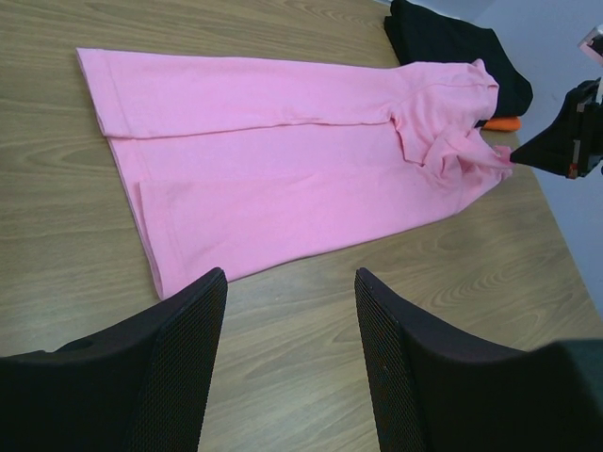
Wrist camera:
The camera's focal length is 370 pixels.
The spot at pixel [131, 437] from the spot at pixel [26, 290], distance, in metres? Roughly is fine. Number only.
0.25
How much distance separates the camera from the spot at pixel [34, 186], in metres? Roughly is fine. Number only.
0.28
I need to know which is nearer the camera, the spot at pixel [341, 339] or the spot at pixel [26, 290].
spot at pixel [26, 290]
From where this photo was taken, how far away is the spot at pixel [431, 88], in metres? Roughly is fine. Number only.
0.56
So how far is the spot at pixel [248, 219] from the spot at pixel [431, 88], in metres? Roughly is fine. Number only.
0.38
